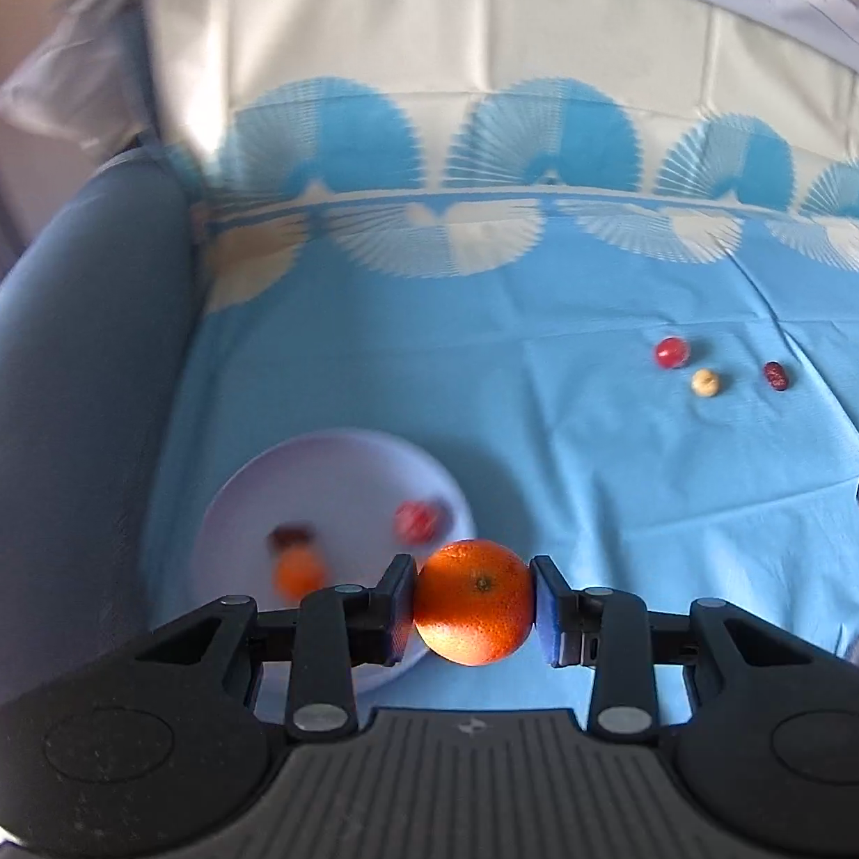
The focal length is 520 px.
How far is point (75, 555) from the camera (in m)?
0.259
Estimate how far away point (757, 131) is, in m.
0.594
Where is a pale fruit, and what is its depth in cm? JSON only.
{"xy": [705, 383], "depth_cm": 44.6}
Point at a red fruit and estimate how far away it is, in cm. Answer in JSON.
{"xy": [418, 520], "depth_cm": 35.3}
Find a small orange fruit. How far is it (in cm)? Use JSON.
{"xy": [298, 574], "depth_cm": 31.4}
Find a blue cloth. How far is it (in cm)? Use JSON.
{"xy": [561, 429], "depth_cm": 43.4}
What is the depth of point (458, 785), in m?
0.049
